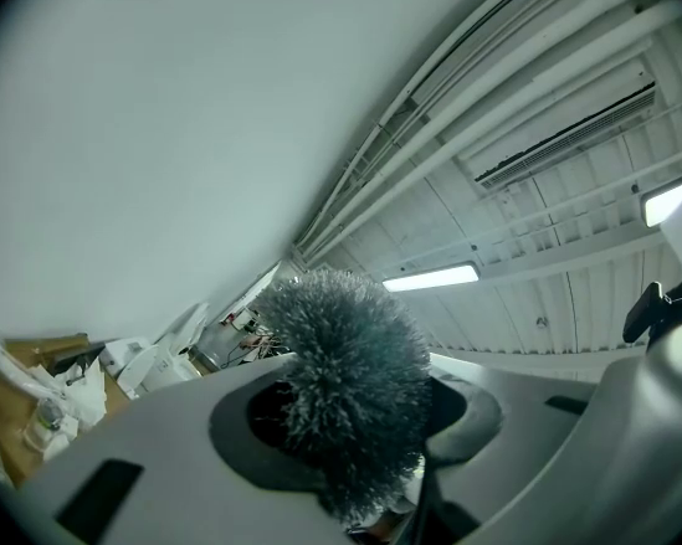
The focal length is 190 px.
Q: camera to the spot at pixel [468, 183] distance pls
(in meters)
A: 1.132 m
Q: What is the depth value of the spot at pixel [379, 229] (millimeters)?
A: 2104 mm
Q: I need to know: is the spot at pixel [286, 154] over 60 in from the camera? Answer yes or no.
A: no
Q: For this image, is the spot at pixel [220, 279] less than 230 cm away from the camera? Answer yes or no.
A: yes
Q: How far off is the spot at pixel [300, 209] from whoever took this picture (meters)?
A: 1.872 m
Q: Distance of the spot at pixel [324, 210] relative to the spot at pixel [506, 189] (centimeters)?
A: 163.4 cm
